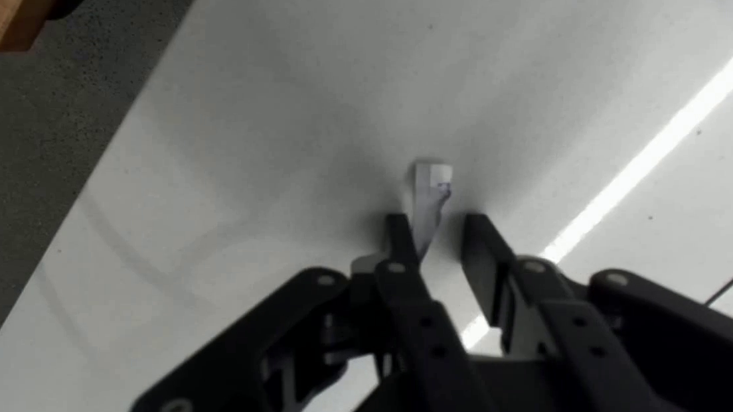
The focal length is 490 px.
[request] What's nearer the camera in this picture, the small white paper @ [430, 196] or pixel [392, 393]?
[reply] pixel [392, 393]
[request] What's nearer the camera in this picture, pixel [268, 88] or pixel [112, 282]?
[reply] pixel [268, 88]
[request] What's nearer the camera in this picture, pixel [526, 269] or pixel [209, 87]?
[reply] pixel [526, 269]
